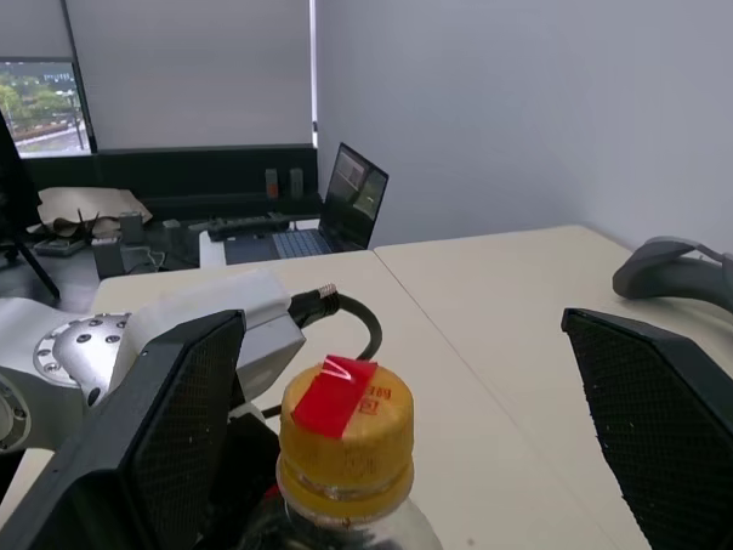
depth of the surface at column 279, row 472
10.1 centimeters
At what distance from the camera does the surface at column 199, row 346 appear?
7.8 centimeters
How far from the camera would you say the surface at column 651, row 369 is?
7.6 centimeters
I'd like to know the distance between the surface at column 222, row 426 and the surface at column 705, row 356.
8.1 centimeters
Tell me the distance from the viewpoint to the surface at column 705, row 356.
7.4 centimeters
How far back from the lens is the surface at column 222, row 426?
8.9 centimeters
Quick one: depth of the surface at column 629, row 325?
8.6 centimeters
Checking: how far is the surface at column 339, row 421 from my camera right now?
9.1 centimeters
